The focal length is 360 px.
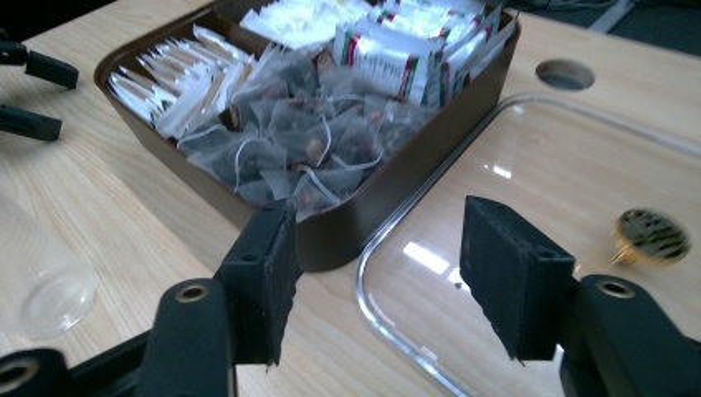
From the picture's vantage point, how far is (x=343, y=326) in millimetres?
206

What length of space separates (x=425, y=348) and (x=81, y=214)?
265mm

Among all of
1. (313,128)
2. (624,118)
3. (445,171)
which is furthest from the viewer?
(624,118)

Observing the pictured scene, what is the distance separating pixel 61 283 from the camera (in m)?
0.230

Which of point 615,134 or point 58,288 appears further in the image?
point 615,134

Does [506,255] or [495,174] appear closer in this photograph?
[506,255]

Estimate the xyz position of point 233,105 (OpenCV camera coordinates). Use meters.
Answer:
(-0.076, -0.062, 0.236)

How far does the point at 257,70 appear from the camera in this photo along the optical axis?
0.273m

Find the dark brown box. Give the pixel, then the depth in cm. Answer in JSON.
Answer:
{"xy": [389, 176], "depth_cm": 20.0}

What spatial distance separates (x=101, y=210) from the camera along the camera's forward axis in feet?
0.886

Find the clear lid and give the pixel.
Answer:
(531,174)

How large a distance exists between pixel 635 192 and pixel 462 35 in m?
0.162

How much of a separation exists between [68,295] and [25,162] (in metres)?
0.162

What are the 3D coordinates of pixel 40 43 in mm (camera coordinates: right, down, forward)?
(-379, -191, 438)

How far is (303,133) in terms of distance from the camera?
215 millimetres

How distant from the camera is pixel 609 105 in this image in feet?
0.984

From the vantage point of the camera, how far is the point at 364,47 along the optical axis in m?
0.258

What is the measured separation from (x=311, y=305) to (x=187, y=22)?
0.273m

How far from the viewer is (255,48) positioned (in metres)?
0.322
